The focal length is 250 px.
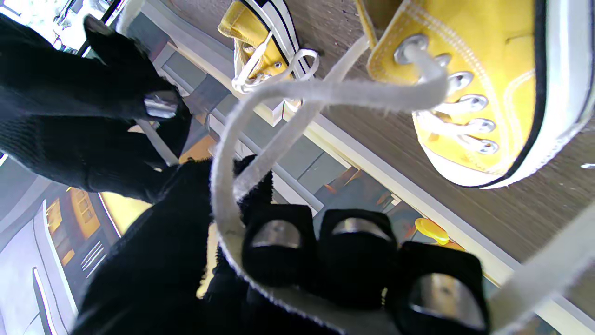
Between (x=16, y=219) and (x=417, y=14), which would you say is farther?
(x=16, y=219)

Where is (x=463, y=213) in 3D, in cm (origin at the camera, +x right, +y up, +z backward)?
(24.8, -4.6, -35.8)

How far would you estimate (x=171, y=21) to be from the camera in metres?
0.798

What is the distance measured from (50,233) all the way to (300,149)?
76.0 cm

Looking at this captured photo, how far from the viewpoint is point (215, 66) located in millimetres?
668

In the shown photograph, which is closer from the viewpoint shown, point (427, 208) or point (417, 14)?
point (417, 14)

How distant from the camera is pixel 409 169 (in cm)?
38.7

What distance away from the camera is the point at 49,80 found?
3.30 inches

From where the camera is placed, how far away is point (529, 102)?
0.334 feet

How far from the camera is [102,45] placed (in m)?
0.138

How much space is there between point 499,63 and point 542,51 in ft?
0.039

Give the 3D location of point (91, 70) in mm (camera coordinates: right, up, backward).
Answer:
(-72, 40, -92)

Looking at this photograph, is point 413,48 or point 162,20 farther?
point 162,20

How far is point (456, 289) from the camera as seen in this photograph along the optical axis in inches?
2.14

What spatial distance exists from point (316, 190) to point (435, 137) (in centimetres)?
34.6

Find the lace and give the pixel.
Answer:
(325,90)

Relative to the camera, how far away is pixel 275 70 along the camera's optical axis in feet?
1.089

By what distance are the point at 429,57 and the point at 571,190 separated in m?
0.173
